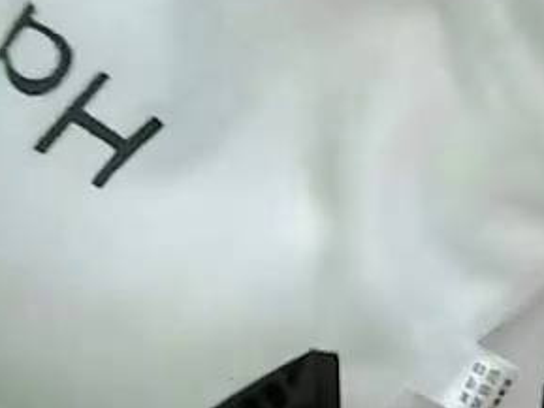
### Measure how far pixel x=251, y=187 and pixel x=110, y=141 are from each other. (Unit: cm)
3.3 cm

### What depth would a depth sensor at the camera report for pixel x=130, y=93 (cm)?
19.5 cm

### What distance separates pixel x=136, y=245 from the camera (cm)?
20.7 cm

